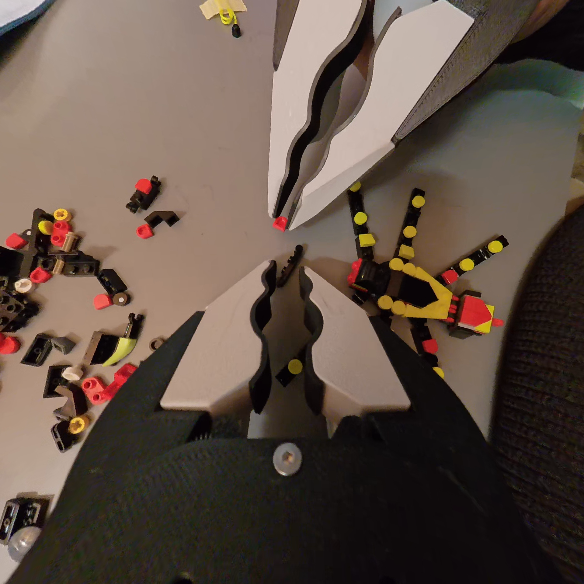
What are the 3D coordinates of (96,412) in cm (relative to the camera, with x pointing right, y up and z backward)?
(-10.4, -6.4, -13.0)

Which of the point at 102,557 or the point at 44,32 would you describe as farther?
the point at 44,32

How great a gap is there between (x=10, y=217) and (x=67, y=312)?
70 millimetres

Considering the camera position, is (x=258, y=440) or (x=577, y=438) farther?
(x=577, y=438)

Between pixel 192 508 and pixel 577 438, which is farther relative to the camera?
pixel 577 438

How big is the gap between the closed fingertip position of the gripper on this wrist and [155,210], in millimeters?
95

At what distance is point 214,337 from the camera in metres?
0.085

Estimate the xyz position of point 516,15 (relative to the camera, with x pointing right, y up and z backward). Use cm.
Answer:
(7.3, 8.9, -7.9)

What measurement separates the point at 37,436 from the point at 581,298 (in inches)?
11.82

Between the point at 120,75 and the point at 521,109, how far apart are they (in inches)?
12.36

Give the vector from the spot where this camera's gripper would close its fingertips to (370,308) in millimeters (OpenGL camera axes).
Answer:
(50, -25, -3)

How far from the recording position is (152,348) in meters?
0.137

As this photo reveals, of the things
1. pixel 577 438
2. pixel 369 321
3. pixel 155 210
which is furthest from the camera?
pixel 155 210

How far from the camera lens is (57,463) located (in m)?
0.124

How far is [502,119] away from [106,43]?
310 mm

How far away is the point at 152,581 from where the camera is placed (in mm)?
36

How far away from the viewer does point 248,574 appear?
0.122 feet

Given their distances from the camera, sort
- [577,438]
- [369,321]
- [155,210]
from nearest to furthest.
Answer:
[369,321], [577,438], [155,210]

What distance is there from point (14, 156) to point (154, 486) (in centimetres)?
22.2

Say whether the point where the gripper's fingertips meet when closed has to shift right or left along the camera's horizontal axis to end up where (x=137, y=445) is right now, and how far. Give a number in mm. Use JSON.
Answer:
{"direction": "left", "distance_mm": 35}

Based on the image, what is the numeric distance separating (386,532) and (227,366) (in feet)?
0.170

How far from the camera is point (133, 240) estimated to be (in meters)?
0.151

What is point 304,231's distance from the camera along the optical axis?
0.164 m

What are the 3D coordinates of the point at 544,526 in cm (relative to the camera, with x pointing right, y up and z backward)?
(11.3, -10.5, -11.0)

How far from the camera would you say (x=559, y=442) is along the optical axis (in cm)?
11.6

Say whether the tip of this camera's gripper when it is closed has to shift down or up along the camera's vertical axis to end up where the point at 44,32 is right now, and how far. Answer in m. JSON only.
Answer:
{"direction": "up", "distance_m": 0.172}

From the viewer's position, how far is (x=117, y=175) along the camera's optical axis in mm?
159
